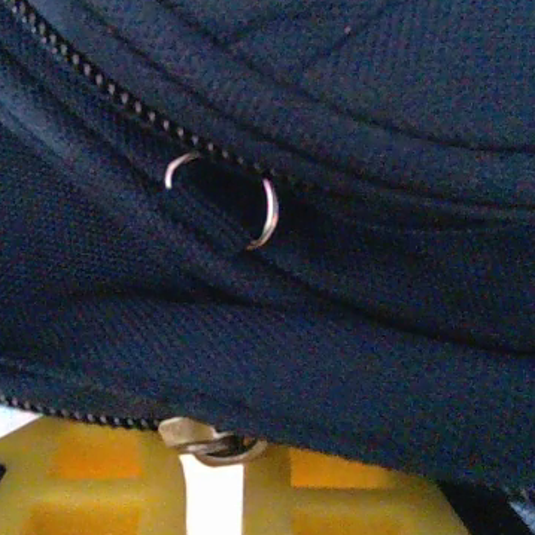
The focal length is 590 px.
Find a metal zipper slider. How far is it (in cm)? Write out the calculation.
Position in the image: (218, 449)
Opposite edges: (159, 430), (253, 458)
Size in pixels = √((253 - 159)² + (458 - 430)²) = 98 px
Physical size ≈ 1.1 cm
Distance = focal length × physical size / size in pixels = 590 × 1.1 / 98 = 6.6 cm
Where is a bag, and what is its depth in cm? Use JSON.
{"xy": [294, 148], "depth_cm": 6.5}
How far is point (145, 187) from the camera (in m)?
0.068
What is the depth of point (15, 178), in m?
0.073
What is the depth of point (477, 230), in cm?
6.8
